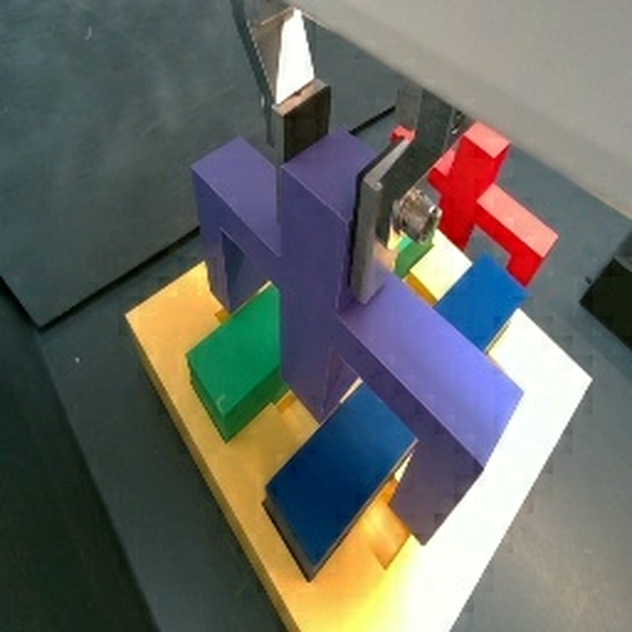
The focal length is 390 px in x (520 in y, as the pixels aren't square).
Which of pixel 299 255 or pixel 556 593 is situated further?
pixel 556 593

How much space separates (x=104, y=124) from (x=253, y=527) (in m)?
0.269

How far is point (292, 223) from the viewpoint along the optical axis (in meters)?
0.141

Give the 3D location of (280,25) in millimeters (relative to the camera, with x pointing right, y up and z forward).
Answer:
(-9, 68, 119)

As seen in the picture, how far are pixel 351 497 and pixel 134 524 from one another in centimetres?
15.1

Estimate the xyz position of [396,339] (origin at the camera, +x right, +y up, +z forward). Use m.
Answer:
(0.032, -0.006, 0.142)

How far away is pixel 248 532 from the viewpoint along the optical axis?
20.4 centimetres

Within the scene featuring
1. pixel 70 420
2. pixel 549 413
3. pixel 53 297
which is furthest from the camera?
pixel 53 297

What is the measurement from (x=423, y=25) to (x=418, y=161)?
0.039 metres

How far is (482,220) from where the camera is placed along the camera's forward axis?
0.326 m

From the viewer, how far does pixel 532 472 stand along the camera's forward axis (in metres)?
0.234

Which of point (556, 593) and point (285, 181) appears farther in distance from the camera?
point (556, 593)

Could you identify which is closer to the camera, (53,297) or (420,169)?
(420,169)

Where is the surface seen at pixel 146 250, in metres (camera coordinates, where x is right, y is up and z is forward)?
(-0.143, 0.045, 0.341)

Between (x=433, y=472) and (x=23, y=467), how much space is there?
195 mm

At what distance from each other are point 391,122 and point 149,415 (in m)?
0.387

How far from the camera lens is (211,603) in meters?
0.233

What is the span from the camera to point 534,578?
257 mm

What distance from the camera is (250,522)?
0.676 feet

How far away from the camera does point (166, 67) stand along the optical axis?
33.7 cm

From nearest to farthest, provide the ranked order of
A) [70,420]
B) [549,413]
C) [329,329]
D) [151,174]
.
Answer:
1. [329,329]
2. [549,413]
3. [70,420]
4. [151,174]

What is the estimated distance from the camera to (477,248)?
0.398 metres

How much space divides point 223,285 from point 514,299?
19.1 cm
